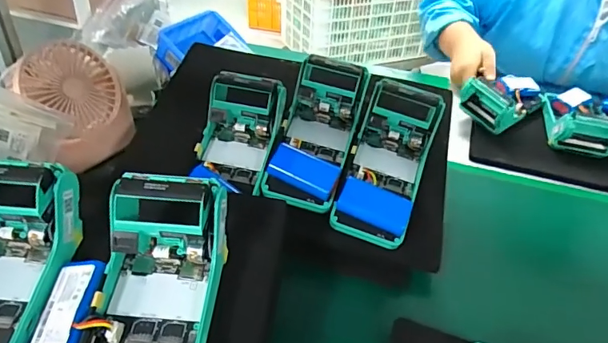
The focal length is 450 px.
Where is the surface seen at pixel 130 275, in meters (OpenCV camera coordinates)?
(-0.125, 0.075, 0.324)

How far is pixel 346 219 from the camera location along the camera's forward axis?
0.43 metres

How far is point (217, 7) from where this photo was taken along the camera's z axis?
99.02 inches

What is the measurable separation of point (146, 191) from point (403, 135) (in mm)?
281

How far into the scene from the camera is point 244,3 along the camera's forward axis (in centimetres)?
262.8

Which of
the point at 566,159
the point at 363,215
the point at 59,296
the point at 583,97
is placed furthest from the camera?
the point at 583,97

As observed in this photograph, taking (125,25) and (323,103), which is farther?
(125,25)

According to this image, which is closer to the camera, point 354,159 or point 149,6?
point 354,159

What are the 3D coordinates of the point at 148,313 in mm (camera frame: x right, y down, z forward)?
(-107, 97, 309)

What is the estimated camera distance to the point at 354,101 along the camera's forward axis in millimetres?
484

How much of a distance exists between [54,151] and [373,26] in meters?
1.75

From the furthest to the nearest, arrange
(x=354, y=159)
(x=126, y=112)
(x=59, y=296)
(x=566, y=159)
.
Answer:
(x=566, y=159), (x=126, y=112), (x=354, y=159), (x=59, y=296)

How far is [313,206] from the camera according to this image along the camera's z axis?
0.43m

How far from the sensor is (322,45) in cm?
192.9

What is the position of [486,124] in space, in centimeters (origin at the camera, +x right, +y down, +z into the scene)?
(27.4, -7.0, 67.4)

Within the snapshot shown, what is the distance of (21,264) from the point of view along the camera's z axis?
0.32 metres

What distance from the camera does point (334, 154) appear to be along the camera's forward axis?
481mm

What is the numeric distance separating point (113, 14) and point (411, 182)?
0.54 metres

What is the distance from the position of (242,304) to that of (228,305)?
10 millimetres

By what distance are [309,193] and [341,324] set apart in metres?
0.12

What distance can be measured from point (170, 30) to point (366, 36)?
4.737 feet

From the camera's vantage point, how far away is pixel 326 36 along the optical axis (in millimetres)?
1916
